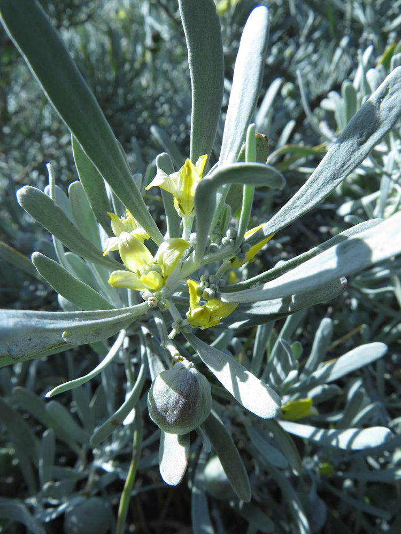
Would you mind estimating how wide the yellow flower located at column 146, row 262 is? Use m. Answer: 0.014 meters
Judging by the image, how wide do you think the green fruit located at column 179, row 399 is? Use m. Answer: 0.012 meters
